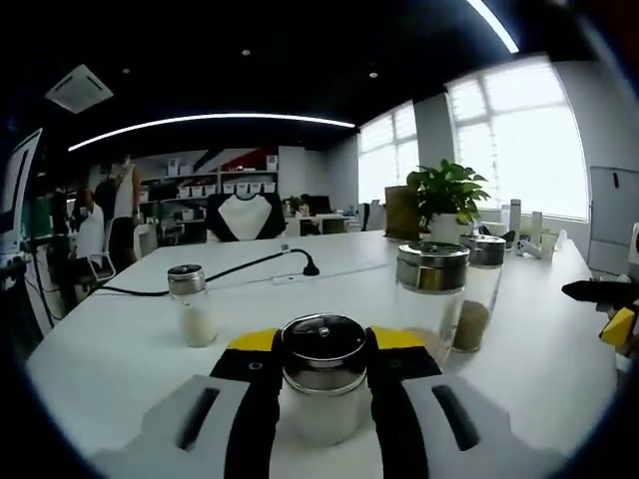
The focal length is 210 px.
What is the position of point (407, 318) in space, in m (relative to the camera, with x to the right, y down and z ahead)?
(0.055, 0.055, 0.128)

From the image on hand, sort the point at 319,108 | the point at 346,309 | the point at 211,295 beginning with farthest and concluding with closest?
1. the point at 319,108
2. the point at 211,295
3. the point at 346,309

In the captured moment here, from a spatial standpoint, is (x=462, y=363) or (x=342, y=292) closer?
(x=462, y=363)

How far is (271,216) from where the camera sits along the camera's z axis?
1.203 m

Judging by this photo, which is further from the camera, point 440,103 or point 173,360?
point 440,103

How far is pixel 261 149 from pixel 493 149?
4566 mm

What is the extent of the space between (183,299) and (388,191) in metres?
0.974

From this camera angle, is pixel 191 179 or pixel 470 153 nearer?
pixel 470 153

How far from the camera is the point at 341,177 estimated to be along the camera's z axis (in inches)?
183.64

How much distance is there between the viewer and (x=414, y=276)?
0.124m

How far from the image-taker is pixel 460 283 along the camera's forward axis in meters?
0.116

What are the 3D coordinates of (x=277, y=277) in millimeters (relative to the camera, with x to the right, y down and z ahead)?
(-106, 87, 441)

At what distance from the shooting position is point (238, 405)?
0.143ft

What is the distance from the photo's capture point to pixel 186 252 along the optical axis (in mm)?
685

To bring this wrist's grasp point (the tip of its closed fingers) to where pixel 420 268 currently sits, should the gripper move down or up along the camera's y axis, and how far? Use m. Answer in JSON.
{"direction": "up", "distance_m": 0.031}

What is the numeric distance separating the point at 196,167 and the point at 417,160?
4.490m

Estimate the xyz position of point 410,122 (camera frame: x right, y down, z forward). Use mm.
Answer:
(1286, -1759, 2711)

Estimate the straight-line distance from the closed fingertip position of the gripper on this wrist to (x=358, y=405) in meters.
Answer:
0.087

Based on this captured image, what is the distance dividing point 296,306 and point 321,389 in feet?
0.774

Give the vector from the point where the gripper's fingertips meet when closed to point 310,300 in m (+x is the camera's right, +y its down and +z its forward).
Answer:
(-0.024, 0.052, 0.208)

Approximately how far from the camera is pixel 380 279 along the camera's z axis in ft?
1.397

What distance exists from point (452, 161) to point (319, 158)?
354.7cm

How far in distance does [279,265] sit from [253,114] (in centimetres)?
331.5

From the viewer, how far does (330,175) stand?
509.8 centimetres

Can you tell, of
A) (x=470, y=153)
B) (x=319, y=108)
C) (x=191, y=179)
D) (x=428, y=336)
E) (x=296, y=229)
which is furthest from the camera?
(x=191, y=179)

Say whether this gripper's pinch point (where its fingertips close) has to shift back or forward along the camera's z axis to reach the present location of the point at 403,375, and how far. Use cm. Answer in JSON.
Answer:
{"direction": "back", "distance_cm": 6.4}

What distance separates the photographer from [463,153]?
201.6 centimetres
